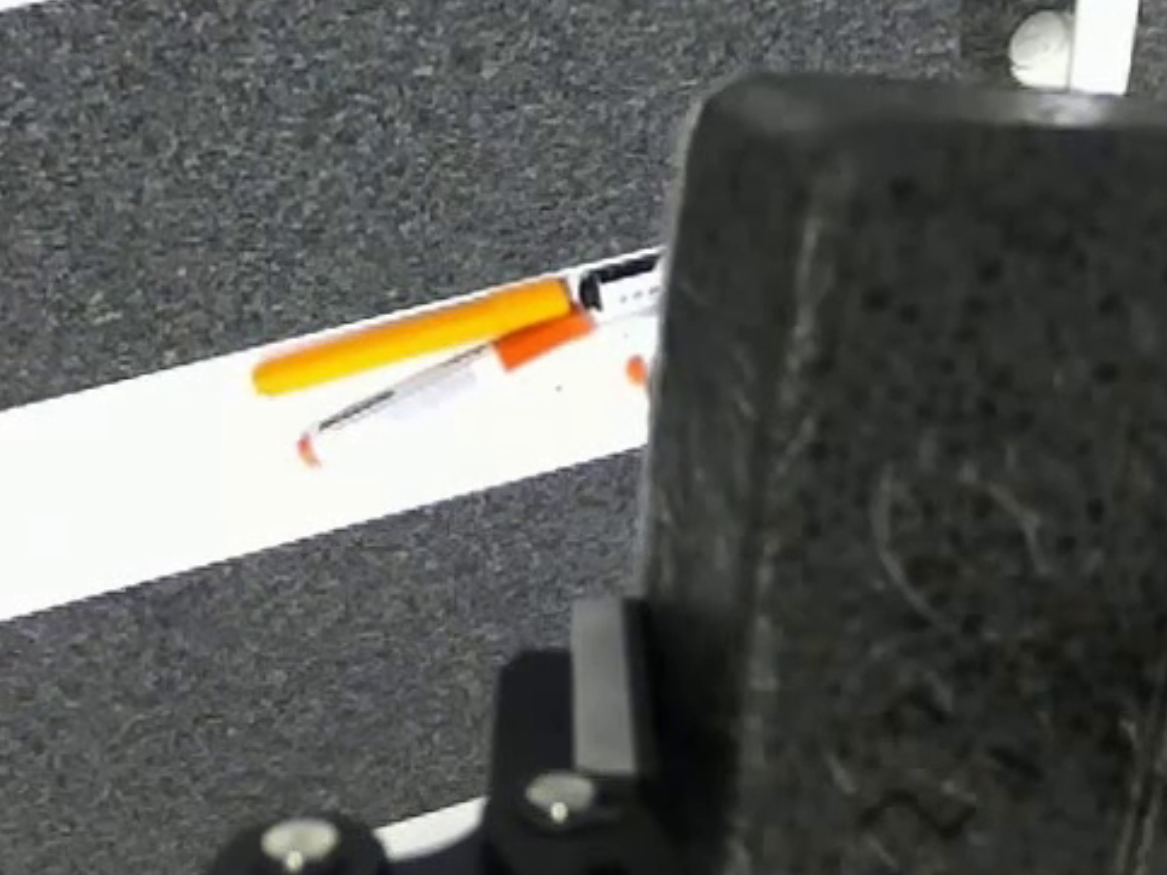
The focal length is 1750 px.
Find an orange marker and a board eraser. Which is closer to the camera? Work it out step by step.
Orange marker: pixel (540, 300), depth ≈ 72.9 cm
Board eraser: pixel (989, 288), depth ≈ 14.0 cm
Comparison: 14.0 < 72.9
Answer: board eraser
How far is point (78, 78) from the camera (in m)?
1.34
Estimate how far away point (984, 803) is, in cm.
15.6
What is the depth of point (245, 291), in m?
1.51
